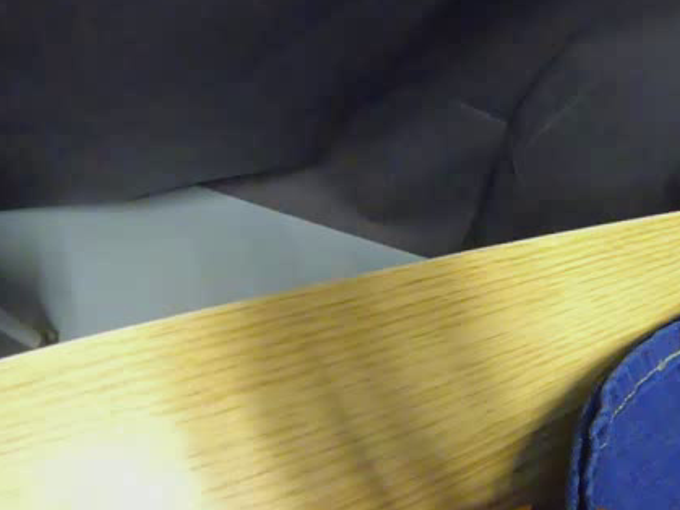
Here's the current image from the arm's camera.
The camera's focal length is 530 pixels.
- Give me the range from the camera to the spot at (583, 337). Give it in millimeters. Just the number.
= 177
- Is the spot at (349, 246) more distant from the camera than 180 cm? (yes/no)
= No.
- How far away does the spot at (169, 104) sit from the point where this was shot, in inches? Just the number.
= 25.8
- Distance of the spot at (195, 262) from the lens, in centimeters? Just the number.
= 95.4
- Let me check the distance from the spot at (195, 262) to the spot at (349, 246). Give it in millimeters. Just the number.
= 307
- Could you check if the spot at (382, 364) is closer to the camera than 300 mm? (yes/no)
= Yes.
